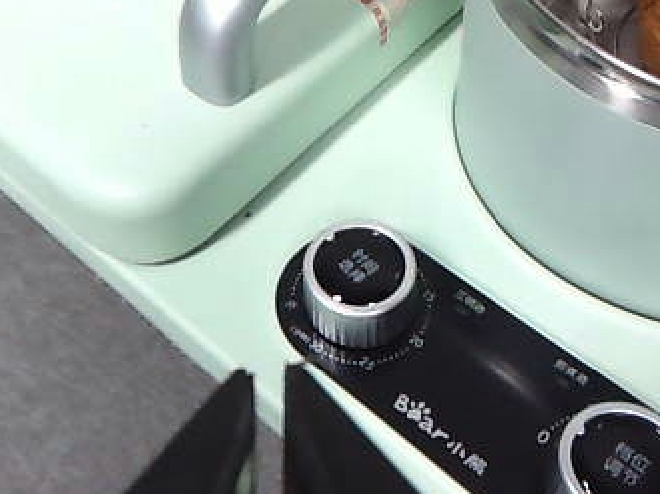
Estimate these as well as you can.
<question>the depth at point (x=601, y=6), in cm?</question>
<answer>Around 30.6 cm.</answer>
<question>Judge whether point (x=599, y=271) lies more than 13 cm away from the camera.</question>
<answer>yes</answer>
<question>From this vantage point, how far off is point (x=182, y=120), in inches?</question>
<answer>I'd say 10.8 in.</answer>
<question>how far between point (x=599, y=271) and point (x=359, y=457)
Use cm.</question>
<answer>Around 18.7 cm, point to point.</answer>
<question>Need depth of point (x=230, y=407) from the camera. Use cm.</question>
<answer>It's about 10.8 cm away.</answer>
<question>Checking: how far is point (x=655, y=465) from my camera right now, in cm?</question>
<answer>23.1 cm from the camera.</answer>
